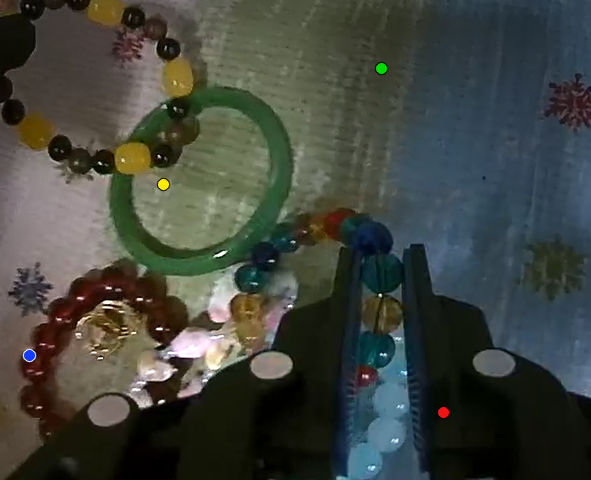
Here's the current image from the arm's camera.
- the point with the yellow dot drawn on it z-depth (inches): 7.7
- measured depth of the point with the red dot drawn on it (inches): 3.0
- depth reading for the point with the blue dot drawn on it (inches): 7.3
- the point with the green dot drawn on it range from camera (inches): 7.2
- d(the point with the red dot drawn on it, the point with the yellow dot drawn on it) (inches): 5.8
